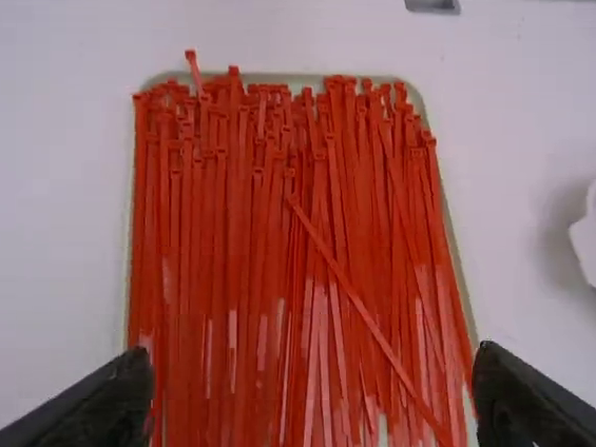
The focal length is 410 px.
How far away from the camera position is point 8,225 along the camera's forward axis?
1.021 ft

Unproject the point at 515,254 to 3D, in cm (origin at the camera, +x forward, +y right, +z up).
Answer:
(35.8, 19.3, -2.8)

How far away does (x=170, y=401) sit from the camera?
0.279 m

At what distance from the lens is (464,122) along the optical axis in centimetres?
40.1

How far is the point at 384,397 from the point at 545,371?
0.462 feet

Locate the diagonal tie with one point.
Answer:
(356, 303)

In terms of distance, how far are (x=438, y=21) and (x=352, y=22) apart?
0.330ft

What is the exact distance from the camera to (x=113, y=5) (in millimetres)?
396

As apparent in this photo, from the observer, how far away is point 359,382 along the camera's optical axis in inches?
11.70

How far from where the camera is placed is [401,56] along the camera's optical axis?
0.422 metres

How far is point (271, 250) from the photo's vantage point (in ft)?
1.051

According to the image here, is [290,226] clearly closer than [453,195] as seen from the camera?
Yes

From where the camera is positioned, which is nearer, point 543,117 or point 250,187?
point 250,187

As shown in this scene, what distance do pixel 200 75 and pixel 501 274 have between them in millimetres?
318

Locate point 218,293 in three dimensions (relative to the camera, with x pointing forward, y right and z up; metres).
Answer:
(0.304, -0.058, -0.051)

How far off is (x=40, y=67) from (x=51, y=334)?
0.231m

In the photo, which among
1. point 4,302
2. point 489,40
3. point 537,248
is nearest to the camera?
point 4,302

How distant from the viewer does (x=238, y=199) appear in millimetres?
330
